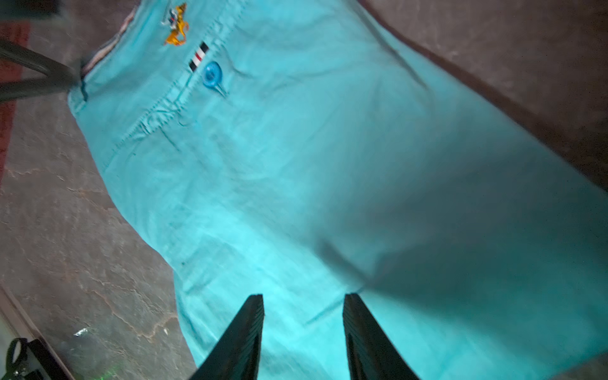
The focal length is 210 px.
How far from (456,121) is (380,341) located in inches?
4.34

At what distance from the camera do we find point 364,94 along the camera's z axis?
12.3 cm

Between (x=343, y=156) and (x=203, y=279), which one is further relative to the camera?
(x=203, y=279)

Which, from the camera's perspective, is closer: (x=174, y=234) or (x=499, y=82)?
(x=499, y=82)

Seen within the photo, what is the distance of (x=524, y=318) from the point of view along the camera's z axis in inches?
4.15

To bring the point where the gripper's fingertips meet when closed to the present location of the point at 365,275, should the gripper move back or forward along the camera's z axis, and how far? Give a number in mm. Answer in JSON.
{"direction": "forward", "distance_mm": 29}

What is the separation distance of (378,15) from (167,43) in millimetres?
152

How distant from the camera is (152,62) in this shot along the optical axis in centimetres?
16.5

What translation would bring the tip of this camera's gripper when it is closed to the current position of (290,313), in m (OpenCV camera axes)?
(-0.007, 0.023, 0.040)

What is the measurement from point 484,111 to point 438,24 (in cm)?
5.3

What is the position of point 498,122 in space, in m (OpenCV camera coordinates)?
(0.104, -0.032, 0.111)

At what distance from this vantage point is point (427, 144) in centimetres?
11.8

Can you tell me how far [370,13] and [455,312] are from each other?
0.17m

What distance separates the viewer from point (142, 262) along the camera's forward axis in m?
0.21

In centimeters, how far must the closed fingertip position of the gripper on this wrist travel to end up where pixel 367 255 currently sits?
5.1

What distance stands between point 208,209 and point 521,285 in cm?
18.3

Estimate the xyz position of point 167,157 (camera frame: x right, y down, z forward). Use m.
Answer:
(-0.100, -0.022, 0.160)

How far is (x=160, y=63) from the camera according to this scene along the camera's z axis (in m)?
0.16

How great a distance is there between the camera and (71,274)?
25.7 centimetres

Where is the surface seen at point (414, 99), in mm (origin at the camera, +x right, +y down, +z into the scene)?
(64, -46, 119)

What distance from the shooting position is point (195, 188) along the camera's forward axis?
0.15 m

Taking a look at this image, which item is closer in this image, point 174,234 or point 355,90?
point 355,90

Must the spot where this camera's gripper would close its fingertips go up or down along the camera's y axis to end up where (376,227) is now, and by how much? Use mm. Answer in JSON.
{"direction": "up", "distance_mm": 29}

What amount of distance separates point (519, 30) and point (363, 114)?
8.7 cm

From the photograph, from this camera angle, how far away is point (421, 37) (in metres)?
0.12
